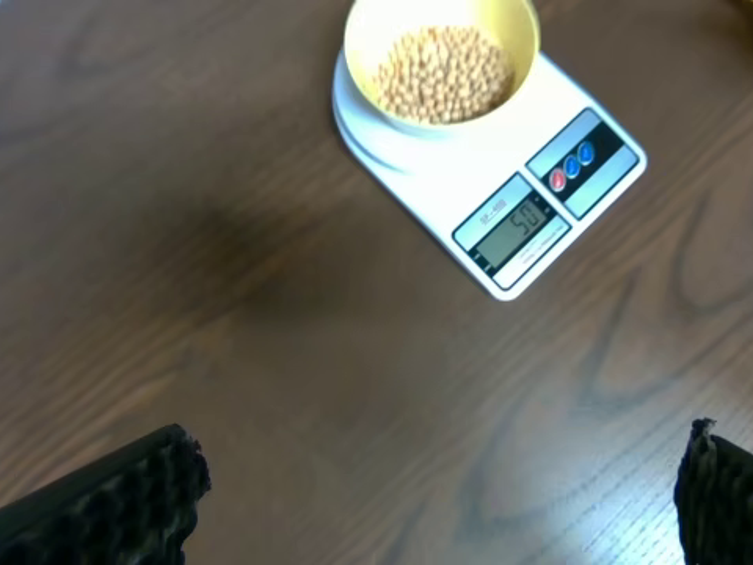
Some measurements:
Determine which is closer to the fingertips between the display located at x=523, y=222 and the pale-yellow bowl located at x=501, y=24. Answer in JSON.
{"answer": "display"}

Horizontally speaking, is the white scale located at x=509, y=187 right of the tool tip? Answer in JSON.
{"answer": true}

remaining end effector advance to the white scale, in cm? Answer in JSON.
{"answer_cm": 28.1}

